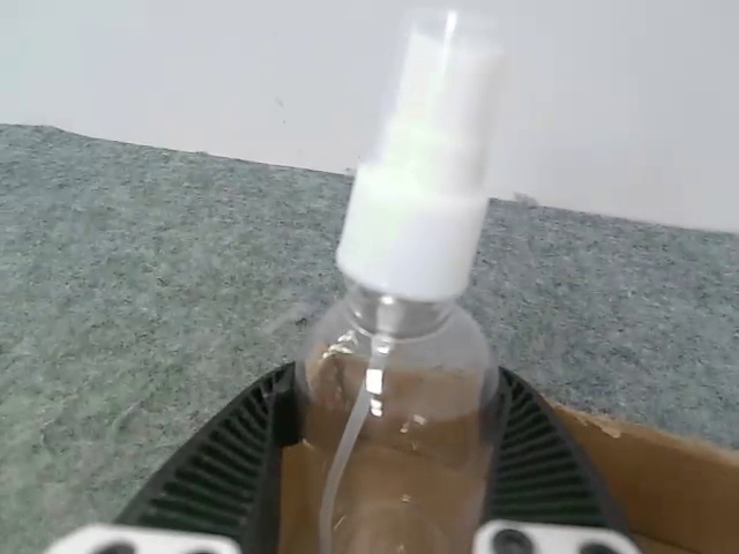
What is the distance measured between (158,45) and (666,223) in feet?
0.957

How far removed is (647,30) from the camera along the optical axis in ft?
0.738

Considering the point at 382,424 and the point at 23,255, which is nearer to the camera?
the point at 382,424

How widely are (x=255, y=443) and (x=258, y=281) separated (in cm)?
15.5

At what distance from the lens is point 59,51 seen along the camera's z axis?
0.978 ft

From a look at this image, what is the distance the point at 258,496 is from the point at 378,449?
3.9 centimetres

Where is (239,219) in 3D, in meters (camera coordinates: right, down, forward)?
(-0.066, -0.028, 0.278)

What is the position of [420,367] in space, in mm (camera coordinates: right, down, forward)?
(13, 22, 123)

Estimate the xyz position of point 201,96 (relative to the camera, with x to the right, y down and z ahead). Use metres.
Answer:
(-0.092, -0.099, 0.297)

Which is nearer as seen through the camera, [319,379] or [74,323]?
[319,379]

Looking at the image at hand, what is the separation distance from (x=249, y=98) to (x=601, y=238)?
0.205 metres

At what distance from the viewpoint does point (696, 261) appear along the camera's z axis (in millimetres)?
269

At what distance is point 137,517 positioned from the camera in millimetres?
78

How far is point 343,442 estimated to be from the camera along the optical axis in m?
0.121

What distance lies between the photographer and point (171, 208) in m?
0.284

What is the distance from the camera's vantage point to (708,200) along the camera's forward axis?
0.898 feet

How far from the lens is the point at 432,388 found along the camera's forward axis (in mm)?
122

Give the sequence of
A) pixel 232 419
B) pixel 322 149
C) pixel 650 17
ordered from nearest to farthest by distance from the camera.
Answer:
pixel 232 419, pixel 650 17, pixel 322 149

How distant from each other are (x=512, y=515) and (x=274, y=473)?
42 mm

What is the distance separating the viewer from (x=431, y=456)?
12.0cm

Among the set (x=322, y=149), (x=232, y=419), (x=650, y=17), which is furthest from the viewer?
(x=322, y=149)

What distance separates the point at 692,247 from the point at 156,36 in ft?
0.991
